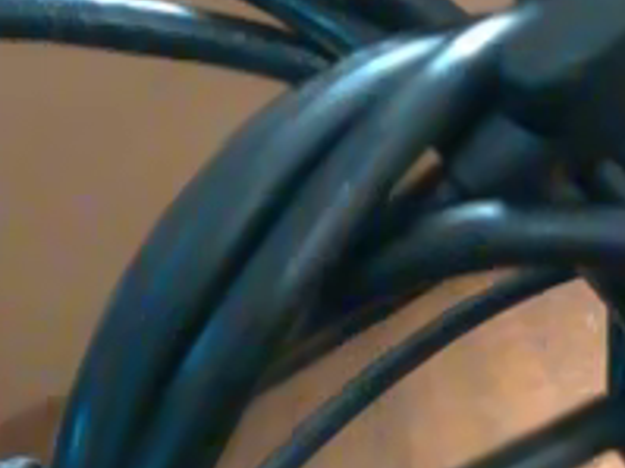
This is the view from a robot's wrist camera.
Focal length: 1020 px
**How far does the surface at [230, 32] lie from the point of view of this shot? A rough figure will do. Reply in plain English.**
Somewhere near 10 centimeters.

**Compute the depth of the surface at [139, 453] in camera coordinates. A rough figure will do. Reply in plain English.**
I'd say 8 centimeters.

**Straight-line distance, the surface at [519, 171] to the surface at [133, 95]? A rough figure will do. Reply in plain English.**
It's about 81 centimeters.

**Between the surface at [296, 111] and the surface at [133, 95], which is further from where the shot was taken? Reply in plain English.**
the surface at [133, 95]

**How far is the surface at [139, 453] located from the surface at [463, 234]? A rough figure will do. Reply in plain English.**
3 centimeters

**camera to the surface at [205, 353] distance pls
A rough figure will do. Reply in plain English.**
Somewhere near 8 centimeters.

